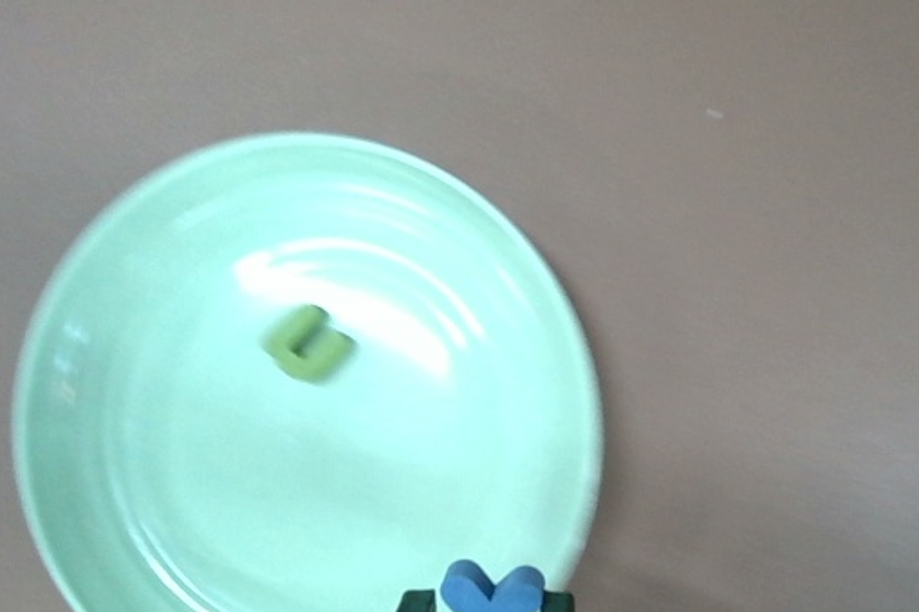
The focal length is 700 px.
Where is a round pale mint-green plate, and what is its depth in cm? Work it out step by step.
Position in the image: (237, 513)
Edges: (28, 517), (561, 291)
Span in the image = √((561 - 28)² + (517 - 291)²) = 579 px
Physical span ≈ 19.8 cm
Depth = focal length × physical span / span in the image = 700 × 19.8 / 579 = 23.9 cm
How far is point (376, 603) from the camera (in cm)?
25.1
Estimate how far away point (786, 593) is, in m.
0.25
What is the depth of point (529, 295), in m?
0.23
